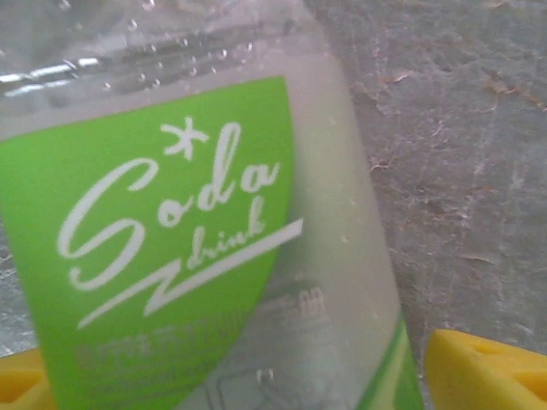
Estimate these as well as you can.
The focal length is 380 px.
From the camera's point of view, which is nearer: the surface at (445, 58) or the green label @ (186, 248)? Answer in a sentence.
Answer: From the camera's viewpoint, the closer of the surface at (445, 58) and the green label @ (186, 248) is the green label @ (186, 248).
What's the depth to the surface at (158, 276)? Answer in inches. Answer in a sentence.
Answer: The surface at (158, 276) appears at a camera distance of 1.8 inches.
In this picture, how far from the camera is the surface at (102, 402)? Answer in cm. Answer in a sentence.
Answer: The range from the camera to the surface at (102, 402) is 4.6 centimeters.
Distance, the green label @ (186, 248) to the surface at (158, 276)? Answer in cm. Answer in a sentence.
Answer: Between the green label @ (186, 248) and the surface at (158, 276), the distance is 0.5 centimeters.
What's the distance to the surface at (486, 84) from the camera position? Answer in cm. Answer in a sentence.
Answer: Along the camera's viewing axis, the surface at (486, 84) is 10.7 centimeters out.
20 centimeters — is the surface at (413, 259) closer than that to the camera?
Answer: Yes.
